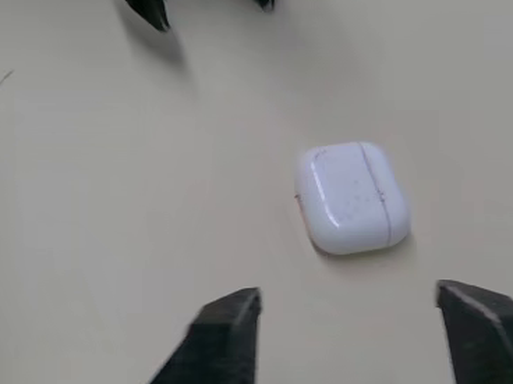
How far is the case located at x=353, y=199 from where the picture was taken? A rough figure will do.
About 23 centimetres.
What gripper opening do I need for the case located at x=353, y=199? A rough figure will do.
roughly 4 centimetres
